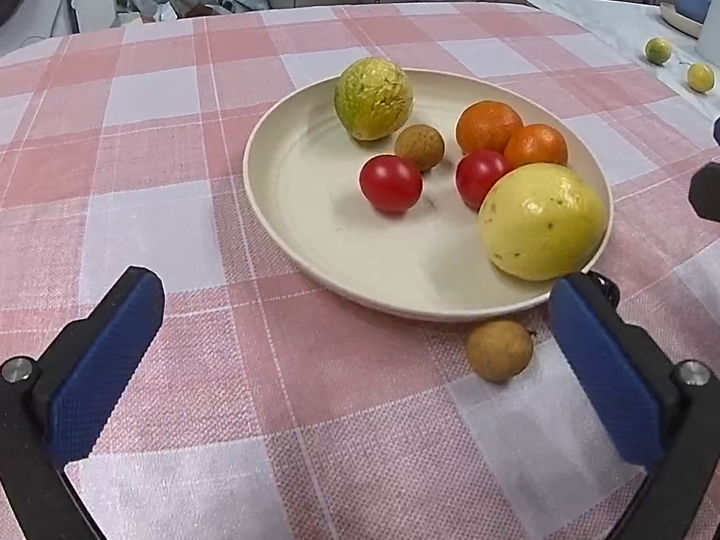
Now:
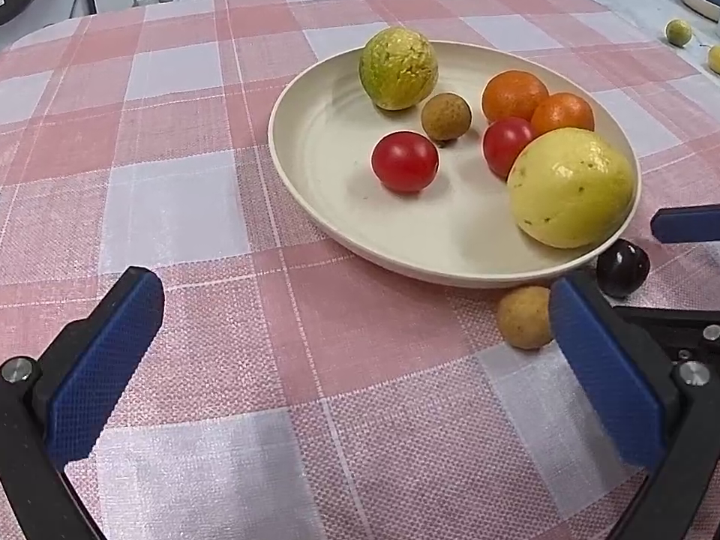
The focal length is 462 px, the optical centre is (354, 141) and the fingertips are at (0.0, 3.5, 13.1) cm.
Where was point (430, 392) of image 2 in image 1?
[401, 422]
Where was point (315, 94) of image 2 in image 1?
[291, 124]
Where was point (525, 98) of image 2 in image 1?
[499, 129]
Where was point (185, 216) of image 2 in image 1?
[161, 246]
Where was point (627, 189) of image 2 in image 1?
[597, 225]
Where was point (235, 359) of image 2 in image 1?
[211, 389]
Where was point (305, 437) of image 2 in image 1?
[280, 465]
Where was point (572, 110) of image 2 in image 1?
[545, 142]
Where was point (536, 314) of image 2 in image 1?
[504, 348]
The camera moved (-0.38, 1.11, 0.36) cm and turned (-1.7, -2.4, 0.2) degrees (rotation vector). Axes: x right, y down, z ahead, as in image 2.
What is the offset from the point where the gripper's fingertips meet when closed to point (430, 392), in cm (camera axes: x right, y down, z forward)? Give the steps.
Same point in image 1: (401, 422)
Lens distortion: too large to triangulate
Depth ≈ 17.1 cm
Right of the camera ≈ 3.2 cm
Down from the camera ≈ 10.5 cm
Offset = (right, down, depth) - fingertips = (3.2, 10.5, 17.1) - (0.0, 3.5, 13.1) = (3.2, 7.0, 4.0) cm
Would the fingertips close on that exact spot? no
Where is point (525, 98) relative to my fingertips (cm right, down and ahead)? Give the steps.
Same point in image 1: (499, 129)
Lens distortion: too large to triangulate
Depth ≈ 28.8 cm
Right of the camera ≈ 11.2 cm
Down from the camera ≈ -2.8 cm
Offset = (right, down, depth) - fingertips = (11.2, -2.8, 28.8) - (0.0, 3.5, 13.1) = (11.2, -6.3, 15.7) cm
Would the fingertips close on that exact spot? no
